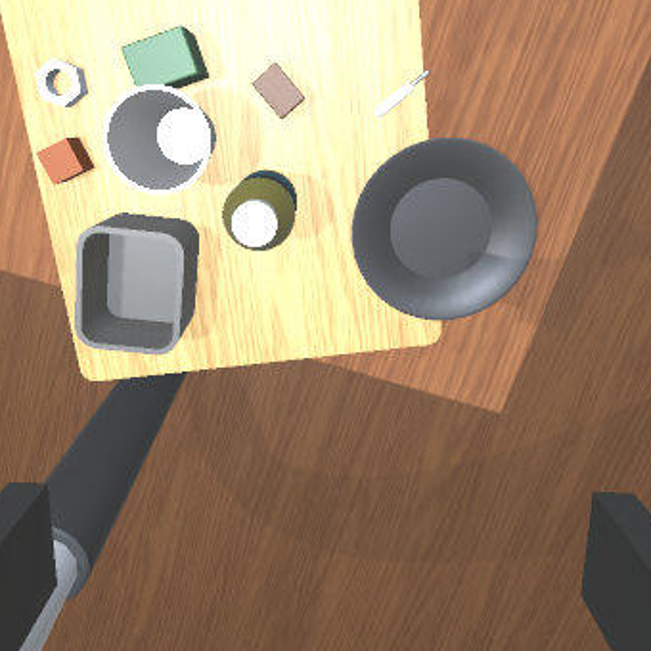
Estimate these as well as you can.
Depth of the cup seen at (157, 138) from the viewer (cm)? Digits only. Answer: 48.7
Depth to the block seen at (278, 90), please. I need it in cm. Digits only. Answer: 45.0
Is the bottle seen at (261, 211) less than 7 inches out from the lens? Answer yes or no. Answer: No.
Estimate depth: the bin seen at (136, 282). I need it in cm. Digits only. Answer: 52.8
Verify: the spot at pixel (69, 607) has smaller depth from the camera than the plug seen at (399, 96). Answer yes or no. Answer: No.
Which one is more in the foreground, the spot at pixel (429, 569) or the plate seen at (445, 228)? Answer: plate seen at (445, 228)
